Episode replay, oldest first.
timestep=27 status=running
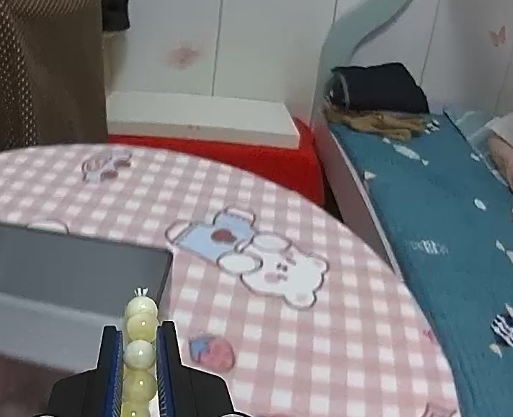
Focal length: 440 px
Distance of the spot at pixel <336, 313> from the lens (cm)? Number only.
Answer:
32.2
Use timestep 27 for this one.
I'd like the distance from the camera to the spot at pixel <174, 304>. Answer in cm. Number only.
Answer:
30.3
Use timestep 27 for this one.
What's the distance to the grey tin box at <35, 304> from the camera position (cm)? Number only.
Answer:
27.3
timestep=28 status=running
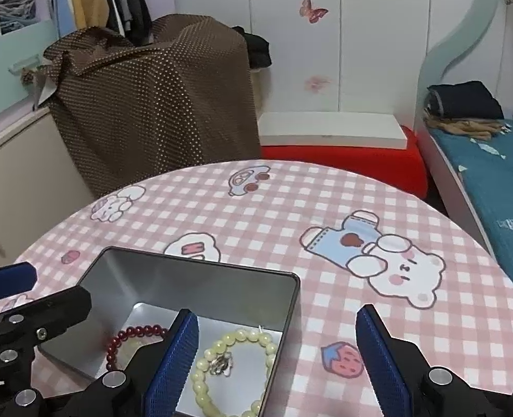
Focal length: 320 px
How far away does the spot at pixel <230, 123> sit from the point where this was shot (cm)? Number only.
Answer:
105.0
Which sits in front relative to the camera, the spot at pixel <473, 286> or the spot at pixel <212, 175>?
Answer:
spot at pixel <473, 286>
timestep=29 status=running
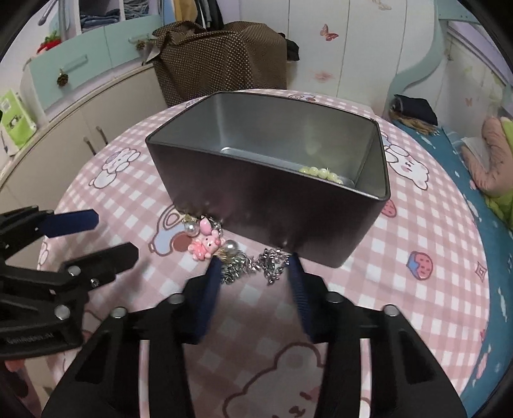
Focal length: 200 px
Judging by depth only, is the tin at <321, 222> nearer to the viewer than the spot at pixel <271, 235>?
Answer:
Yes
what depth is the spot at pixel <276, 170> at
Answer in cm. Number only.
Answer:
8.4
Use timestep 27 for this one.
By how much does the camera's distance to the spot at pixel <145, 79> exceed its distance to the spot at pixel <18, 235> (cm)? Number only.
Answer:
131.1
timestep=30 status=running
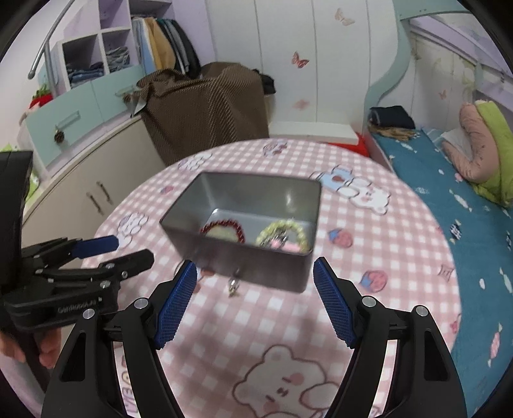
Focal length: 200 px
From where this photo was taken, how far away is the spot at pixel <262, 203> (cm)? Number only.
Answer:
24.3
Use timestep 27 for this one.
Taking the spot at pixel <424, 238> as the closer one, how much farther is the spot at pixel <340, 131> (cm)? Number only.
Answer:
44.0
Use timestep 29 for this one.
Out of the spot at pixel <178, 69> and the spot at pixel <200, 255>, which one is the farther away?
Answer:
spot at pixel <178, 69>
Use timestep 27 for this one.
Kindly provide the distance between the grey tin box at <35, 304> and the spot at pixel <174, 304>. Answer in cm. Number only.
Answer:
9.8
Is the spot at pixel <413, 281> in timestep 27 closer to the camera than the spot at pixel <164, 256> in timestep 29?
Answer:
No
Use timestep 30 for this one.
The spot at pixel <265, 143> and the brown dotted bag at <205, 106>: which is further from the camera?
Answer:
brown dotted bag at <205, 106>
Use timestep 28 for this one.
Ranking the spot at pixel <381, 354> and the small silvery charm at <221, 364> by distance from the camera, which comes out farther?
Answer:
small silvery charm at <221, 364>
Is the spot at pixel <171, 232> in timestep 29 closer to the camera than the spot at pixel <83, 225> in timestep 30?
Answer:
Yes
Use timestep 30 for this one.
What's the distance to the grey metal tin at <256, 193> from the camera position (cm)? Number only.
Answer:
23.4
